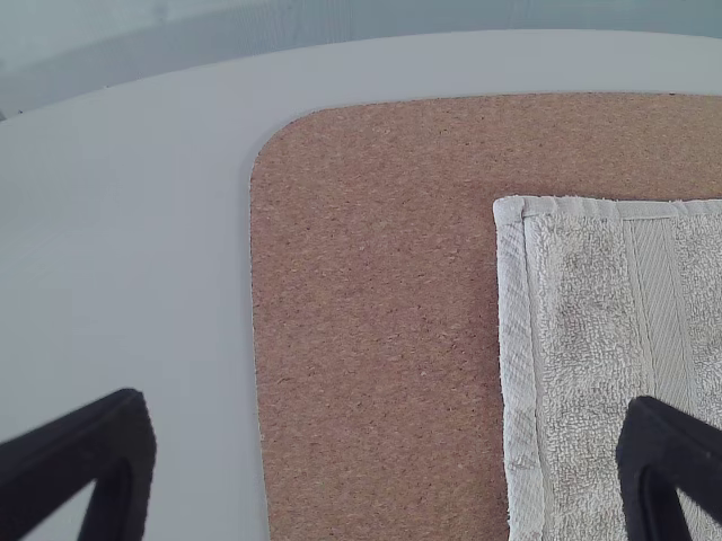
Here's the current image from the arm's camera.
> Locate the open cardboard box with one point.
I don't see an open cardboard box.
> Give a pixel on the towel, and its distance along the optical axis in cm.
x=598, y=339, 24.2 centimeters
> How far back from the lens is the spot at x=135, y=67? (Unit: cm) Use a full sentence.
The z-distance from the camera to the spot at x=135, y=67 is 43.7 centimeters.
